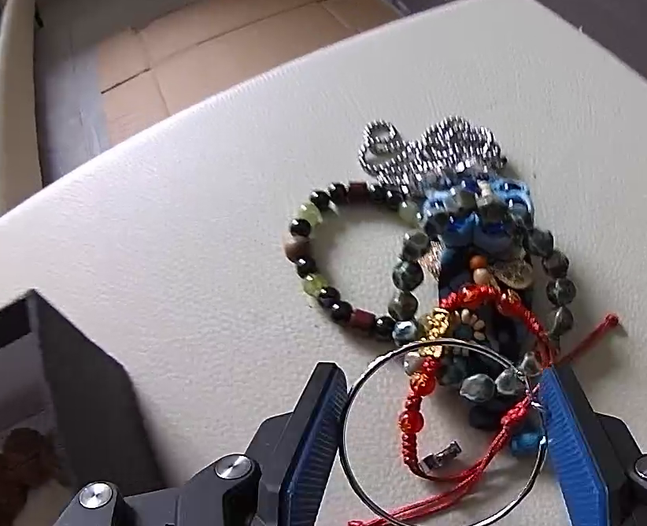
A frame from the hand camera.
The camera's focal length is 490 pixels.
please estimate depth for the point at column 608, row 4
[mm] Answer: 503 millimeters
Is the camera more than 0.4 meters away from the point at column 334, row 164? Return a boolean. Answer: false
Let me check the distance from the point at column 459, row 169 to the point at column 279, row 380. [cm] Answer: 10.0 centimeters
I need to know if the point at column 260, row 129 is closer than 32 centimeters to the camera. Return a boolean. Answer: true
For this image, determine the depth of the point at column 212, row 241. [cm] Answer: 18.3 centimeters
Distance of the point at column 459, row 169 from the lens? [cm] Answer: 17.5 centimeters
